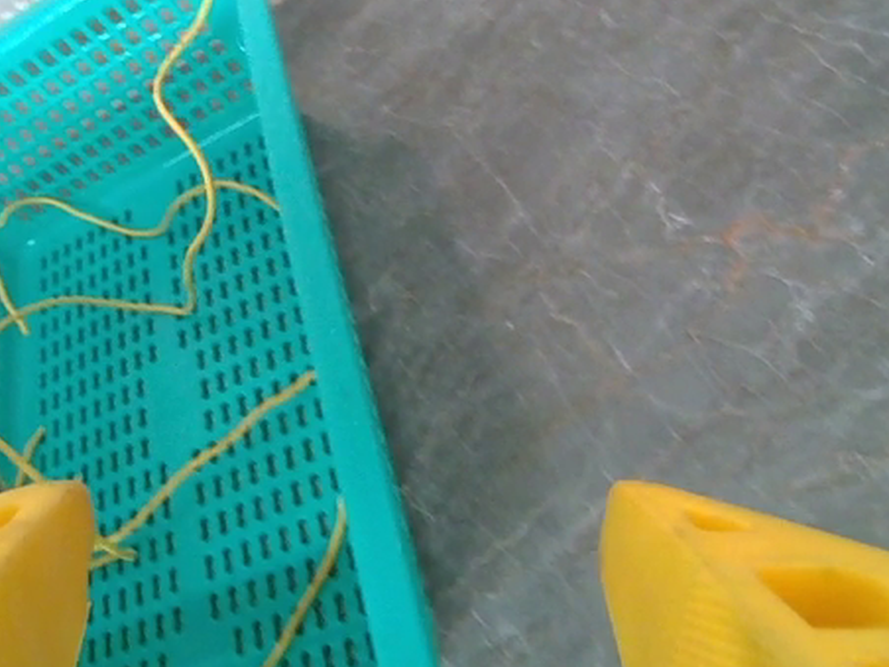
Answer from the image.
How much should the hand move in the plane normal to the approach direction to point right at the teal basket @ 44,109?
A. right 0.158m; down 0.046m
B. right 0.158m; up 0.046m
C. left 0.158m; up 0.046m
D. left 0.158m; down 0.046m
D
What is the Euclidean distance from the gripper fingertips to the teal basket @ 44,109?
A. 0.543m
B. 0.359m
B
